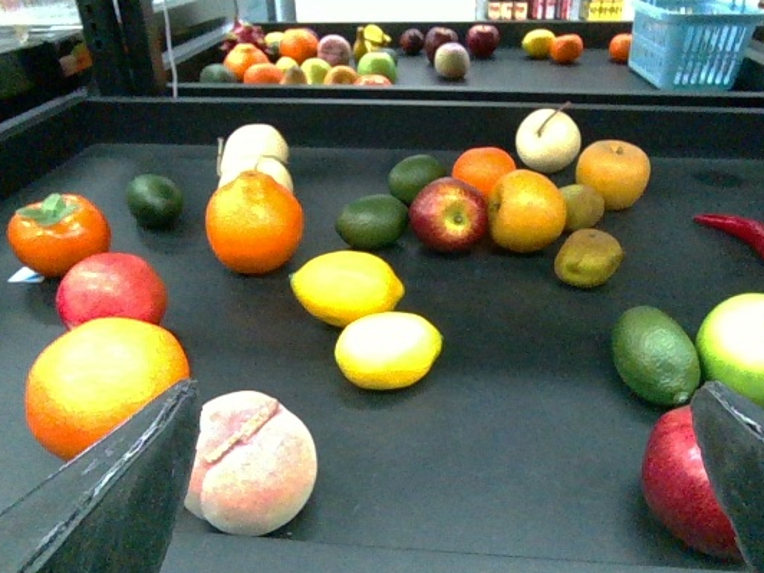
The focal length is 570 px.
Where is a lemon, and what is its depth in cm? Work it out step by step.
Location: (388, 351)
Edge pixels: (335, 351), (441, 351)
Size in the image = 441 - 335 = 106 px
Real size ≈ 8.6 cm
Depth = focal length × real size / size in the image = 570 × 8.6 / 106 = 46.2 cm
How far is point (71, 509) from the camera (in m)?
0.07
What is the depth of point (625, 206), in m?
0.72
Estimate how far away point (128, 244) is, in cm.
65.5
